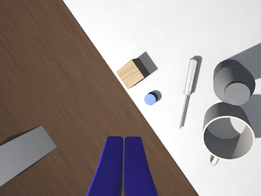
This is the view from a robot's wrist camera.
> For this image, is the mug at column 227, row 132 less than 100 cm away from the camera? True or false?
true
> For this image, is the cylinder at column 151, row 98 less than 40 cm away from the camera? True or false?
false
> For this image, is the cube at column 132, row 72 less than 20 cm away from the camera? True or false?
false
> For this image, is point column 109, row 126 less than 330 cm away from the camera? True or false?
true
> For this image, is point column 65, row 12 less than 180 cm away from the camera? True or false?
true
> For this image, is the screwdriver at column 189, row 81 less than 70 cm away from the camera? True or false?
true
